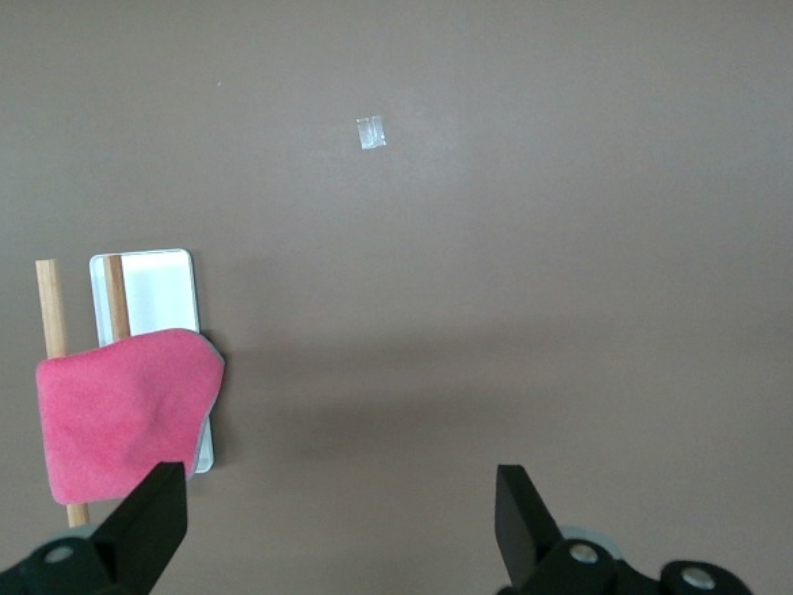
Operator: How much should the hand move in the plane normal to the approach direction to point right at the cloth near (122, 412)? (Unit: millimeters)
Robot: Left by 205 mm, down by 78 mm.
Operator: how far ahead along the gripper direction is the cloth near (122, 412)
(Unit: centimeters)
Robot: 27.1 cm.
